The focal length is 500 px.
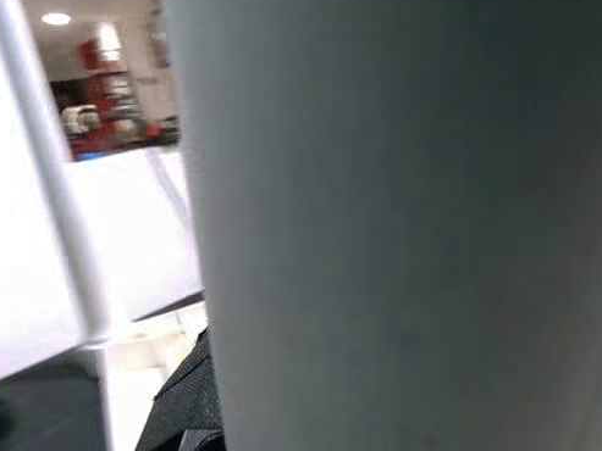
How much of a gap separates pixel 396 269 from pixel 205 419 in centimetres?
3.7

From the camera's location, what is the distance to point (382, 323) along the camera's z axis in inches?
1.90

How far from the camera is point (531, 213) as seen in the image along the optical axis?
0.137 feet

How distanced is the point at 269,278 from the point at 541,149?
1.13 inches

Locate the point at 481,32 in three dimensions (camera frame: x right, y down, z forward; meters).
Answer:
(0.014, -0.015, 0.039)

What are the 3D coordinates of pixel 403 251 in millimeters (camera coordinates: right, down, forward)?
(9, 2, 45)

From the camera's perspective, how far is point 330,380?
0.053m

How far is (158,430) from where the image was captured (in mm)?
69

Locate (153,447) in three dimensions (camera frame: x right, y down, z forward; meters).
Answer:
(-0.020, 0.030, 0.067)

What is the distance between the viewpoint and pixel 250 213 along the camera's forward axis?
51 millimetres

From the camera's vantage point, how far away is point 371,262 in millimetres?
46

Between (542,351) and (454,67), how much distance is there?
0.092ft

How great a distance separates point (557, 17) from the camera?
39mm

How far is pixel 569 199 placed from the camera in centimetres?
4.1

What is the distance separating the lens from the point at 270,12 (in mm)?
44

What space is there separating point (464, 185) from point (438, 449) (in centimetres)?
3.1
